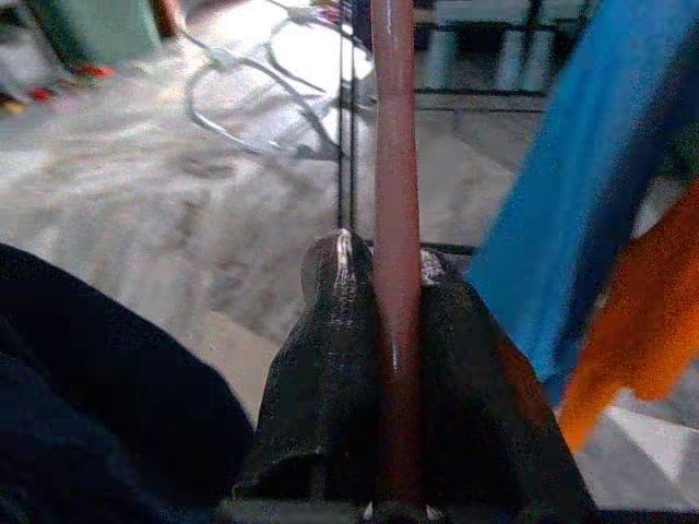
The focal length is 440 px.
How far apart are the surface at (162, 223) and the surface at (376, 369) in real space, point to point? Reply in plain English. distance from the surface at (162, 223) to the surface at (376, 369) is roughly 47.4 in
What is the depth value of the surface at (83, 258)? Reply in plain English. The distance between the lens and the surface at (83, 258) is 42.5 in.
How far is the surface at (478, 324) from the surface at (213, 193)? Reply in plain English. The vector from the surface at (478, 324) to the surface at (213, 193) has a length of 49.0 in.
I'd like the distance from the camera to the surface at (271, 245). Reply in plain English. The distance between the lens and the surface at (271, 245) is 42.1 in.
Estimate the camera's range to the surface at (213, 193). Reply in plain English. Along the camera's viewing axis, the surface at (213, 193) is 48.4 in out.
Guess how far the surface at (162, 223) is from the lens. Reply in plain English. The distance between the camera and the surface at (162, 223) comes out to 45.4 in.
